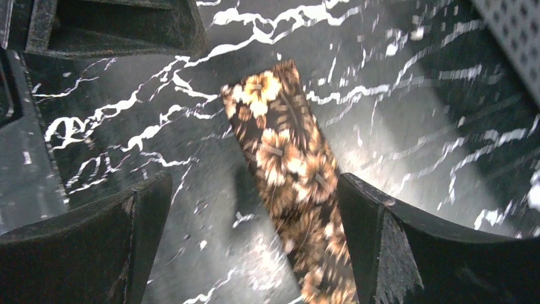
In the pointing direction, the distance still to close between the jaws and the fabric at [286, 150] is 25 mm.
Relative to the gripper, the fabric at [286, 150] is on the right.
